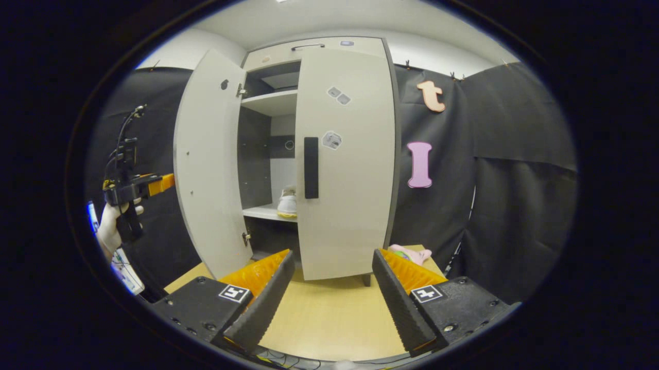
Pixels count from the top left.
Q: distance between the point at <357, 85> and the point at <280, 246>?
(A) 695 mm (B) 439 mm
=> A
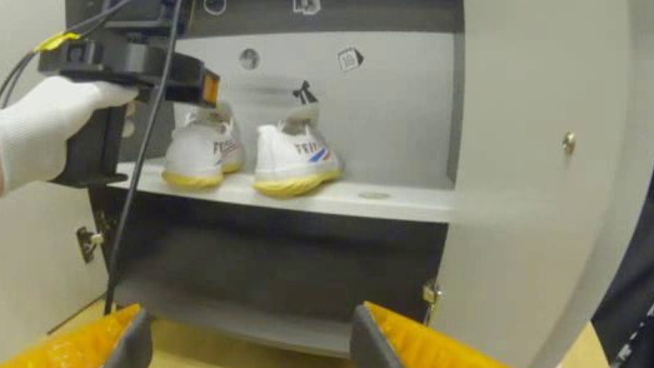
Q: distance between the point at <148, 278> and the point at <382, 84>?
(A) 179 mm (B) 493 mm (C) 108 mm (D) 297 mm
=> B
